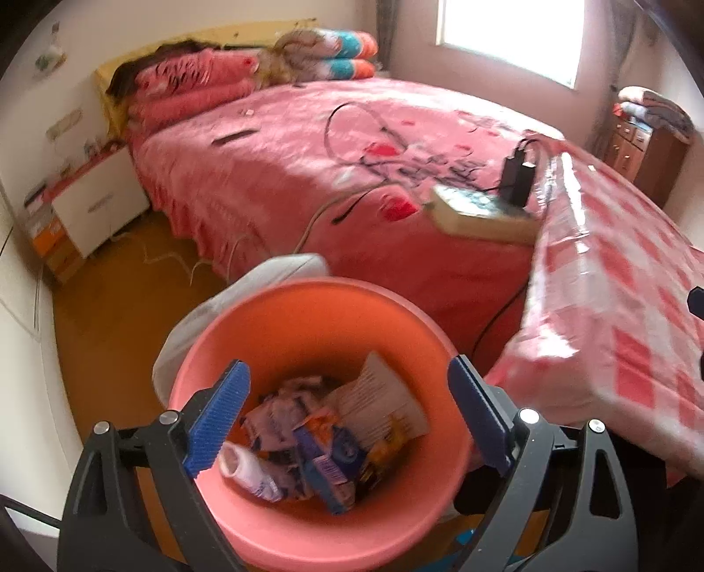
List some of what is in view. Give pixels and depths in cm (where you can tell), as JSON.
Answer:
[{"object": "small white bottle", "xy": [250, 474], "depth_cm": 16.3}, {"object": "white nightstand", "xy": [97, 203]}, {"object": "salmon-pink trash bin", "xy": [307, 317], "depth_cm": 23.0}, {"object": "power strip", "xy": [479, 216], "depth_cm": 27.8}, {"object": "pink bed", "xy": [352, 145], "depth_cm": 52.3}]

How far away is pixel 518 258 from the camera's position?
278 mm

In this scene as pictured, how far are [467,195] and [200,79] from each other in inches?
51.05

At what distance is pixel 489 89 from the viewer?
178.8 centimetres

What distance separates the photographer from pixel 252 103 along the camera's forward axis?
0.976 metres

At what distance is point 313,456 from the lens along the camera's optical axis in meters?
0.207

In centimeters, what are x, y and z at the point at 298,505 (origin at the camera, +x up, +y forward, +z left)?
(-21.6, 20.1, 5.0)

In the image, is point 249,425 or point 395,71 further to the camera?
point 395,71

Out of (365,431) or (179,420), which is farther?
(365,431)

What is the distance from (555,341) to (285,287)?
0.197m

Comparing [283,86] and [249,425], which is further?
[283,86]

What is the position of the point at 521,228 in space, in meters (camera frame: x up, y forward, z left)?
(0.073, 0.280, -0.216)

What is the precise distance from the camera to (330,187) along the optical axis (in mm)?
390

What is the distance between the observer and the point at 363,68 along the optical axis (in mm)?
1473

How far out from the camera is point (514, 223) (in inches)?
10.97

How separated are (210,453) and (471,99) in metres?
1.793

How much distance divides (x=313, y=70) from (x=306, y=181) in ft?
4.976

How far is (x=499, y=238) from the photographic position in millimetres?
287
